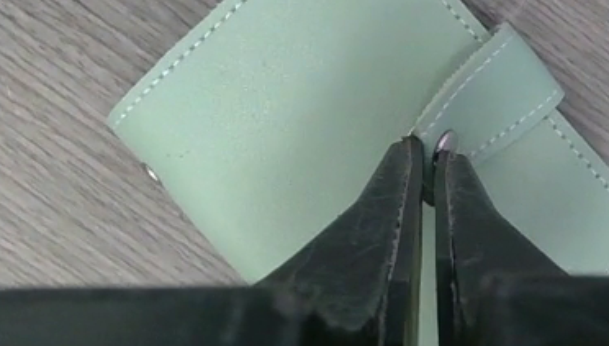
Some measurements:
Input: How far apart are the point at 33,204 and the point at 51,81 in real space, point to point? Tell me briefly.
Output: About 3.1 cm.
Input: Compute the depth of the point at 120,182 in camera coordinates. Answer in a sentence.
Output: That's 18.5 cm.
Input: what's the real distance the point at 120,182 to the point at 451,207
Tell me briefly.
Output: About 10.2 cm, straight-line.
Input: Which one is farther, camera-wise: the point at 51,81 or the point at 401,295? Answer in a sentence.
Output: The point at 51,81 is more distant.
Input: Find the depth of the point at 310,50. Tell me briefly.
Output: Approximately 15.9 cm.
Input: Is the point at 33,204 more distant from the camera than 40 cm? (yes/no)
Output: No
